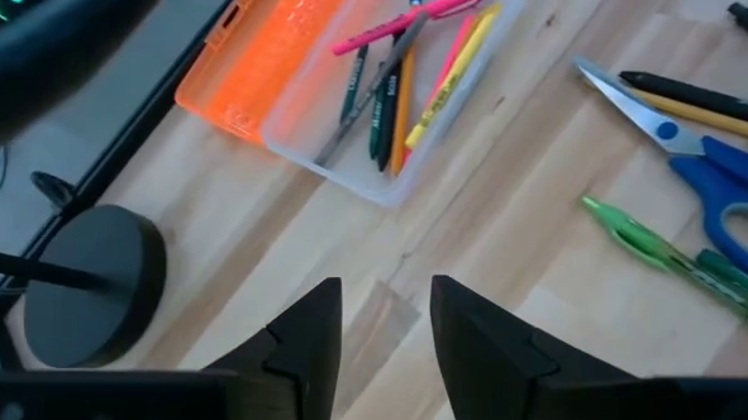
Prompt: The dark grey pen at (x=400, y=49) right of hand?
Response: yes

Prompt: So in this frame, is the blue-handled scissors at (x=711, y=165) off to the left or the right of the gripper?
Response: right

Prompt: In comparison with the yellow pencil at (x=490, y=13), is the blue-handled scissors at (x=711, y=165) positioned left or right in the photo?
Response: right

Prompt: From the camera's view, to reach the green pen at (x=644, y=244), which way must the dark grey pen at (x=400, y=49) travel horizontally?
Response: right

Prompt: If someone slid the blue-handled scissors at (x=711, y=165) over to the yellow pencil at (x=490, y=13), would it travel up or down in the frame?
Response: up

